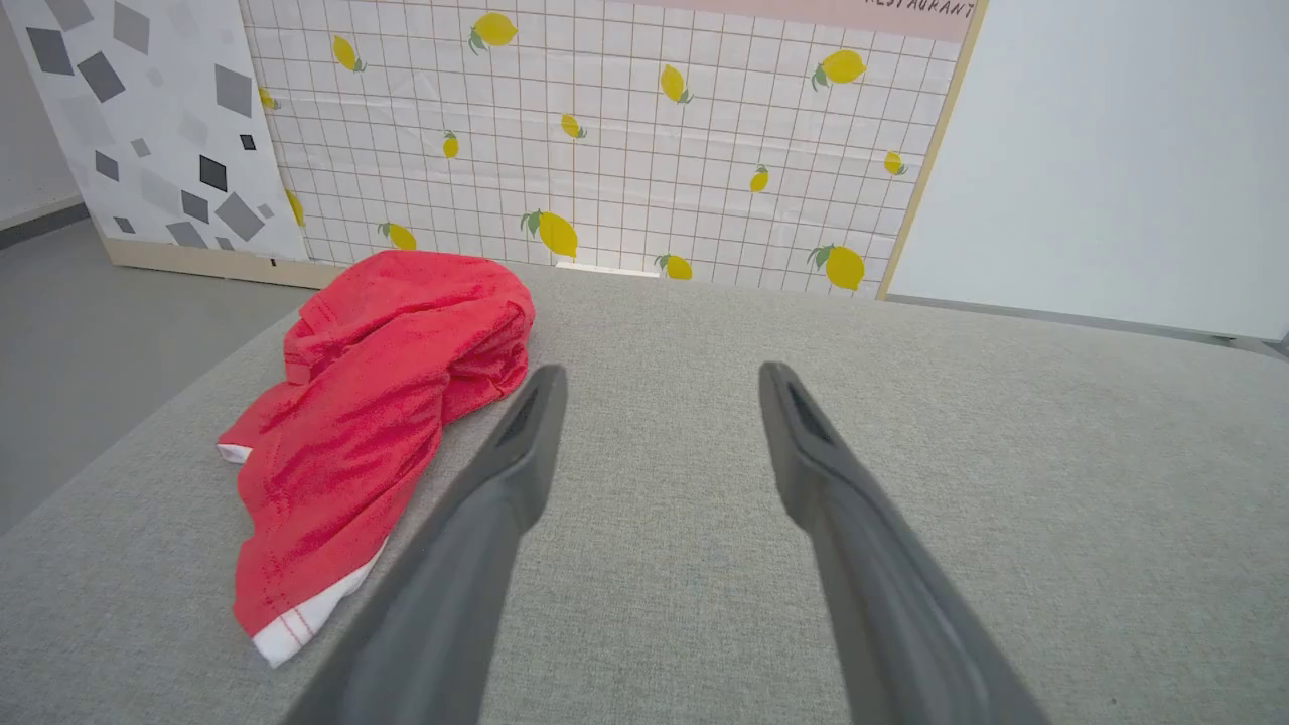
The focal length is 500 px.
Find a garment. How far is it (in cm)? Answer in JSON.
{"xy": [405, 345], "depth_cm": 27.7}
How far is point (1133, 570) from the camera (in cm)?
25.0
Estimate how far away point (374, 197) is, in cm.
104.0
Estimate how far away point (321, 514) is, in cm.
23.4
